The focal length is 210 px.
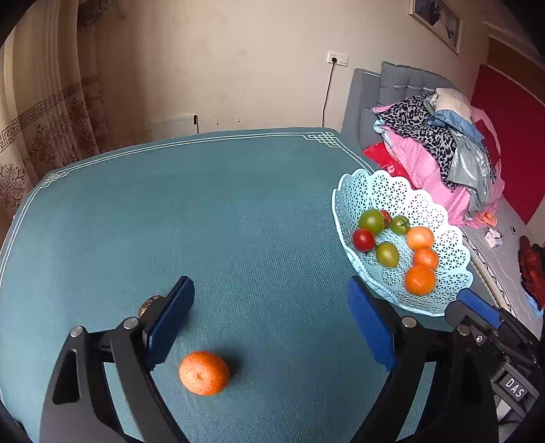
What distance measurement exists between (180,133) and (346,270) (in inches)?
52.20

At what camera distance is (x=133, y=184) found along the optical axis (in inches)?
11.40

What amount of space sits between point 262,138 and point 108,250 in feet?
1.163

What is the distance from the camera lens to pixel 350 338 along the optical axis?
0.177 meters

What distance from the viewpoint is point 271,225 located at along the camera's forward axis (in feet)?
0.864

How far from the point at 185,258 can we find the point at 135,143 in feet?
4.308

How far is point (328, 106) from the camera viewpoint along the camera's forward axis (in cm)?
139.9

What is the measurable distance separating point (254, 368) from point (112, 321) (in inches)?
5.78

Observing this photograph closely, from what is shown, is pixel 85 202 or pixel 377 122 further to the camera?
pixel 377 122

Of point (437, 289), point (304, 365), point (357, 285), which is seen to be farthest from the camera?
point (437, 289)

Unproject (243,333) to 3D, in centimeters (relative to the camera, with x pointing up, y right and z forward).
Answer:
(-10.1, -2.6, 17.4)

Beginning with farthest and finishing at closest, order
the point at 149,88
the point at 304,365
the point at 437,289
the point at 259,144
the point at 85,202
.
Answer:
the point at 149,88 → the point at 259,144 → the point at 85,202 → the point at 437,289 → the point at 304,365

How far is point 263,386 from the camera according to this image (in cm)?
14.3

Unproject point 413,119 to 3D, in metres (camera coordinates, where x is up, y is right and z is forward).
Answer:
(0.694, 0.962, 1.099)

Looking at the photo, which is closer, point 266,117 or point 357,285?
point 357,285

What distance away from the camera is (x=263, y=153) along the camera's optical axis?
38.1 cm

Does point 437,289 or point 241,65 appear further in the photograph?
point 241,65

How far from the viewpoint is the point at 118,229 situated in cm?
22.7

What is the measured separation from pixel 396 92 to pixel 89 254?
1.788m

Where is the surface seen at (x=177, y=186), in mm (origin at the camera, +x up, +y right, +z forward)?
(52, -142, 295)

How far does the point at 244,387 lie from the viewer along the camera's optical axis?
0.140 metres

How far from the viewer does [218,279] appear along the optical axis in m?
0.207

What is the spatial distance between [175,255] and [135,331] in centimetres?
16.8
